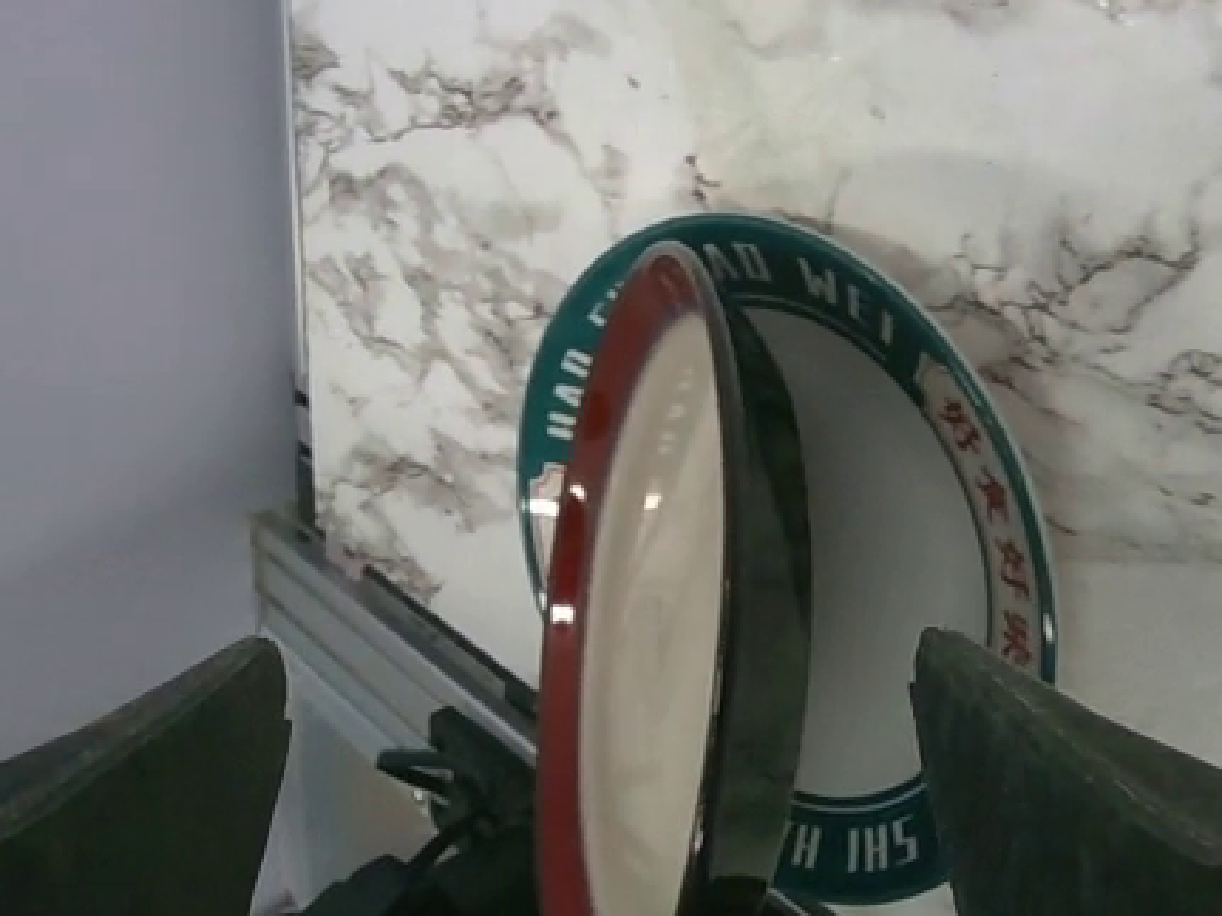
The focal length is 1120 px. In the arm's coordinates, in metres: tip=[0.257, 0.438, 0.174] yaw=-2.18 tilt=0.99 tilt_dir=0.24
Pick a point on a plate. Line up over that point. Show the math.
Plate: pixel (928, 528)
Where the gripper would land: (1143, 464)
Gap right in the image ≈ -0.042 m
Gap up in the image ≈ -0.021 m
Image right, in the arm's axes = (cos(yaw), sin(yaw)) = (cos(-2.18), sin(-2.18)) = (-0.572, -0.820)
Image up, in the arm's axes = (-sin(yaw), cos(yaw)) = (0.820, -0.572)
Move = gap right × image right + gap up × image up = -0.042 × (-0.572, -0.820) + (-0.021) × (0.820, -0.572) = (0.007, 0.046) m
New position = tip + move = (0.257, 0.438) + (0.007, 0.046) = (0.264, 0.484) m
Length of the move = √(0.007² + 0.046²) = 0.047 m
Lined up before the move (within 0.02 m)? 0.047 ≥ 0.02, so no
